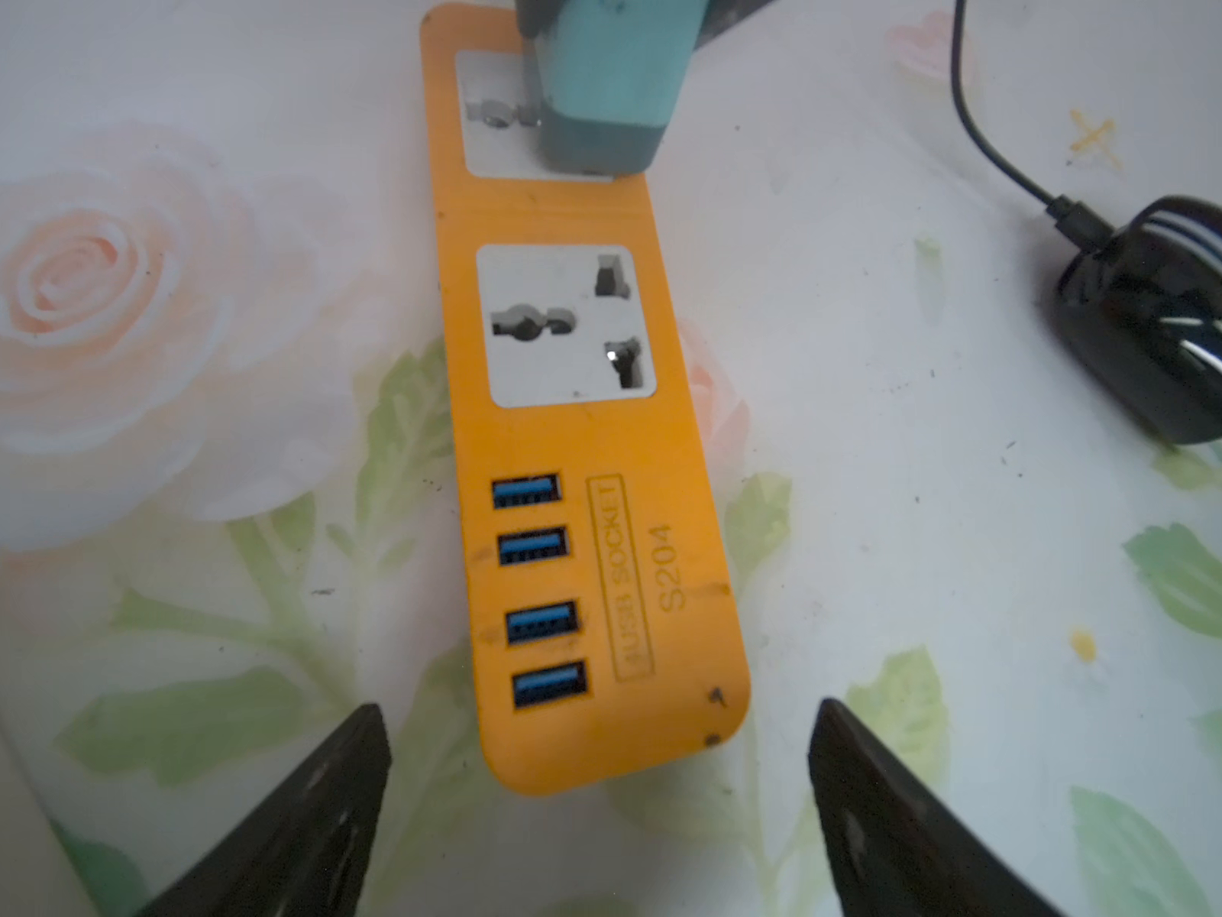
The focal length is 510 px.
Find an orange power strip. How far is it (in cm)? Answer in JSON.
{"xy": [602, 613], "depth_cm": 9.4}
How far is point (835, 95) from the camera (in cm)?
17.9
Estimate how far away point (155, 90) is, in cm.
14.3
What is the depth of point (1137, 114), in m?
0.199
